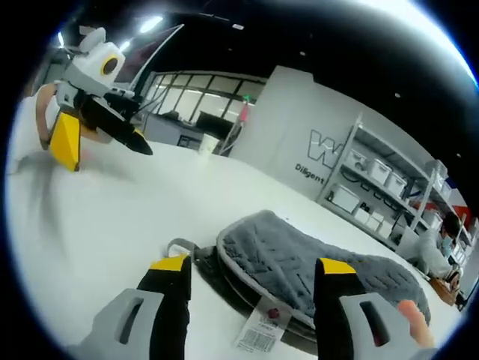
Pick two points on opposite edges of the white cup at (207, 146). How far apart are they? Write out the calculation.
Real span ≈ 7.8 cm
Endpoints: (204, 154), (211, 136)
Span in pixels = sqrt((211 - 204)^2 + (154 - 136)^2) = 19 px
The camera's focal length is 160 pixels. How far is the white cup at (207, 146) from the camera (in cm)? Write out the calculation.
Depth = focal length * real span / span in pixels = 160 * 7.8 / 19 = 65.7 cm
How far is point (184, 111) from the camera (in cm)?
399.7
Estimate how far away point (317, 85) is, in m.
2.230
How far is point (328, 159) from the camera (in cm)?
233.8
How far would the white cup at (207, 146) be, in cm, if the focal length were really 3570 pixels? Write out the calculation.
Depth = focal length * real span / span in pixels = 3570 * 7.8 / 19 = 1465.6 cm
